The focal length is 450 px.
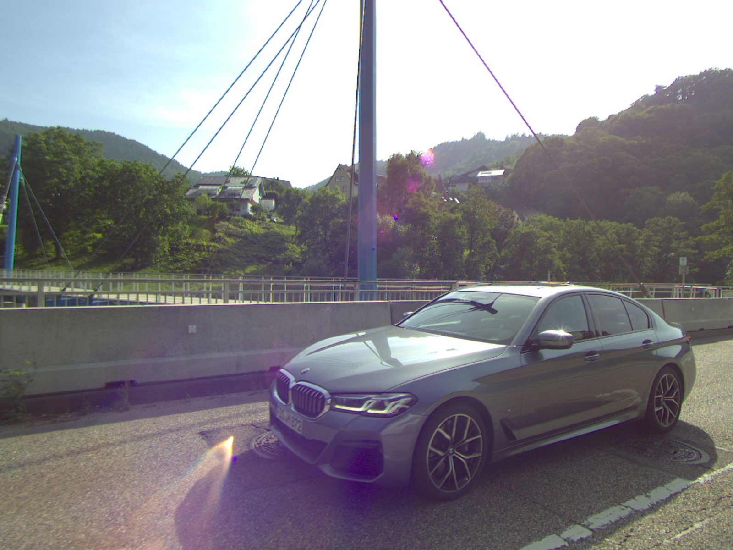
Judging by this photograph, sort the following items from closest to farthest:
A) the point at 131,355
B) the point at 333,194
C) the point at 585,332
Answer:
the point at 585,332
the point at 131,355
the point at 333,194

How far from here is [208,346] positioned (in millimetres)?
5779

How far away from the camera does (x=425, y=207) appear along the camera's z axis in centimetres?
6575

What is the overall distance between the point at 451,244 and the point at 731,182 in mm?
35786

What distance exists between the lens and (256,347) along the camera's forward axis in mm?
6130

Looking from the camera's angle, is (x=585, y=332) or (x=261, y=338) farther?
(x=261, y=338)

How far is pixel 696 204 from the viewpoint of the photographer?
1958 inches

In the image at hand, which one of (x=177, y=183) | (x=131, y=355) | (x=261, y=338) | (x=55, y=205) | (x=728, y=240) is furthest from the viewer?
(x=177, y=183)

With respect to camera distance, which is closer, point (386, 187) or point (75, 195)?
point (75, 195)

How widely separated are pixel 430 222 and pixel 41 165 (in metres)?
52.3

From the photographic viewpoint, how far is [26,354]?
4694mm

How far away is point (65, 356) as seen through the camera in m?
4.87

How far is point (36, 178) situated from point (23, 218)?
6.49 meters

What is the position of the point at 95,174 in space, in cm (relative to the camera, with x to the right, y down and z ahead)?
(-3651, -1299, 5941)

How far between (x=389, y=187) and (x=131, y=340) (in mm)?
76070

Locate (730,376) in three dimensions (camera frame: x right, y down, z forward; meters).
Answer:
(5.95, 1.60, 7.63)

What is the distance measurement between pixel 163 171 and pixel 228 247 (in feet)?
47.6

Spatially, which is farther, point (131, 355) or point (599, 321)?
point (131, 355)

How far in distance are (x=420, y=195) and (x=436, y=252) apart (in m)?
8.90

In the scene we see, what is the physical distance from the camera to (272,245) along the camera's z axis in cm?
7613

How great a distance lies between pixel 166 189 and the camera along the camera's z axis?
6387 cm

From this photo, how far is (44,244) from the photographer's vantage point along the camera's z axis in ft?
210

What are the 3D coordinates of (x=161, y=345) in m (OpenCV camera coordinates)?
(-2.54, 0.84, 5.48)
